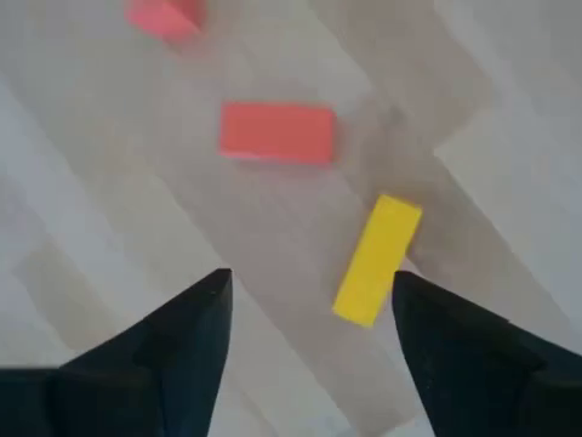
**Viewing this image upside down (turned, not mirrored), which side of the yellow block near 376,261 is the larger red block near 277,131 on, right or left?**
Right.

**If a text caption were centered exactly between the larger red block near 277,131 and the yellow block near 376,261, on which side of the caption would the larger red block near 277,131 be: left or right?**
Left.

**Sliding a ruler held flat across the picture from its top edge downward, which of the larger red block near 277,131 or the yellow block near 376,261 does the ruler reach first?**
The larger red block.

